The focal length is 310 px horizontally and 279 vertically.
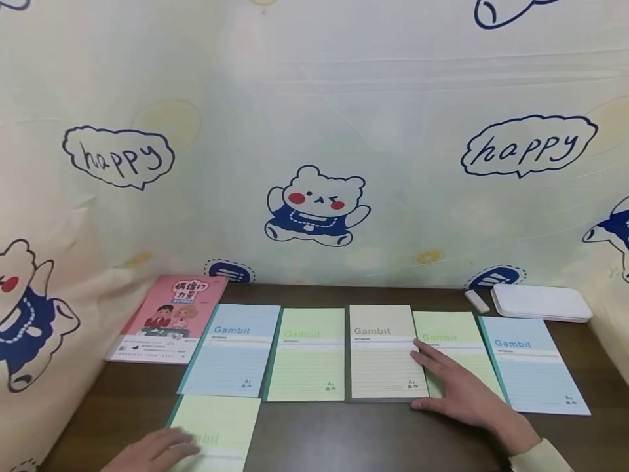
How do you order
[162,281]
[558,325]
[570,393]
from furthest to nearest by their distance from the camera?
[162,281]
[558,325]
[570,393]

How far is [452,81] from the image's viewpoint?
35.9 centimetres

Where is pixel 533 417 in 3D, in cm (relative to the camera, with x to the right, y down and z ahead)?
(38.7, 35.9, 50.5)

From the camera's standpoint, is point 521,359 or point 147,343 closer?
point 521,359

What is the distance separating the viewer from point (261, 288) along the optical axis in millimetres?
791

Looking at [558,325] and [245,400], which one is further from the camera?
[558,325]

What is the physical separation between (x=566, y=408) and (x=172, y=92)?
2.765 feet

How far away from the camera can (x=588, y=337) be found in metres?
0.601

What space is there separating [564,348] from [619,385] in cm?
10.3

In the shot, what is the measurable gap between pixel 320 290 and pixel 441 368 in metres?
0.353

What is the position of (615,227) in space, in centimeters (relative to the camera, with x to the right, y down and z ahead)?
(58.5, -1.9, 53.4)

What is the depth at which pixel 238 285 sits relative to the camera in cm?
79.9

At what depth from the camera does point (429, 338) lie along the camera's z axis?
2.076 ft

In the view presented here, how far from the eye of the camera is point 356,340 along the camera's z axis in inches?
24.44

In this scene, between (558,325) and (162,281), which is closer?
(558,325)

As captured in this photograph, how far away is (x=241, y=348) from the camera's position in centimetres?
64.7

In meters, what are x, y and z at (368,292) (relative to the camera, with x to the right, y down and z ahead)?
(0.137, 0.158, 0.768)

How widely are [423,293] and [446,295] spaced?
58 millimetres

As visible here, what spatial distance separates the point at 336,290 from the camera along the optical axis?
2.530 ft

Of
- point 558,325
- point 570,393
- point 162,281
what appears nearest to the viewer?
point 570,393

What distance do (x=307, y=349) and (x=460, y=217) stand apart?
1.371 feet

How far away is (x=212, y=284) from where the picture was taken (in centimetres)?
79.2

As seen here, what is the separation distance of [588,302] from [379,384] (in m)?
0.528
